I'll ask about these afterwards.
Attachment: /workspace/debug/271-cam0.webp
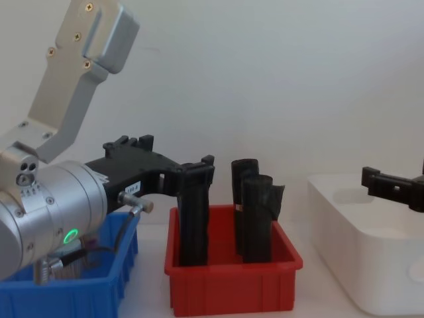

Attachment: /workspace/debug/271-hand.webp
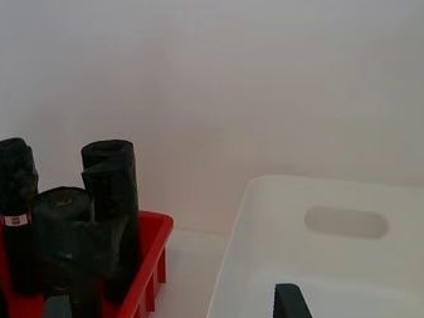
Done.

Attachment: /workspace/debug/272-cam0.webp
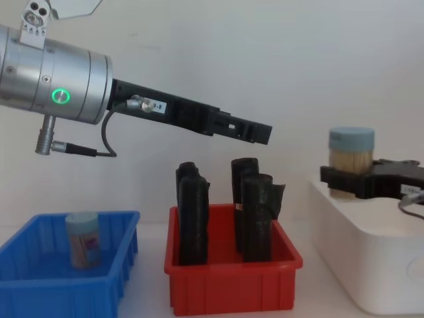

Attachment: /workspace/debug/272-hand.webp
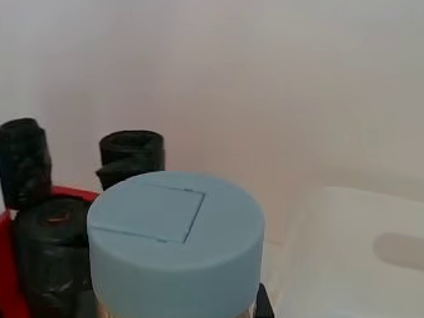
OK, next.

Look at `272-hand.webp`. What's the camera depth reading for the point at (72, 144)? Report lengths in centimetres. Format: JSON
{"answer_cm": 56.6}
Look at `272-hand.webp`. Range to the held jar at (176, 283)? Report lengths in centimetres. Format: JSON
{"answer_cm": 11.7}
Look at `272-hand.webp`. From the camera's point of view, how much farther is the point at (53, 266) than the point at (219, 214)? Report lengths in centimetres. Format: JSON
{"answer_cm": 11.7}
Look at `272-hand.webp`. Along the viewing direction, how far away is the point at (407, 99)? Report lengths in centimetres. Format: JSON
{"answer_cm": 42.9}
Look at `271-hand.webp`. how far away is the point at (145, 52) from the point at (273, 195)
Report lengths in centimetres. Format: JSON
{"answer_cm": 21.2}
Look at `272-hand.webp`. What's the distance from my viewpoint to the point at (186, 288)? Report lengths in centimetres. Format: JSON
{"answer_cm": 11.8}
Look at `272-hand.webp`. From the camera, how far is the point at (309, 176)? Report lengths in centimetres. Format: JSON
{"answer_cm": 48.9}
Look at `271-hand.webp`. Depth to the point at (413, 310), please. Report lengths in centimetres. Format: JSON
{"answer_cm": 48.8}
